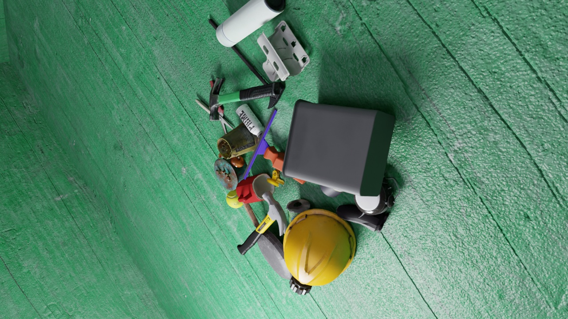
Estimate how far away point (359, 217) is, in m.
1.02
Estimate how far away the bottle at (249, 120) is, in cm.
121.3
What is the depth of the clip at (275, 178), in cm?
125.7
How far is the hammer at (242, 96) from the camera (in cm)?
116.2
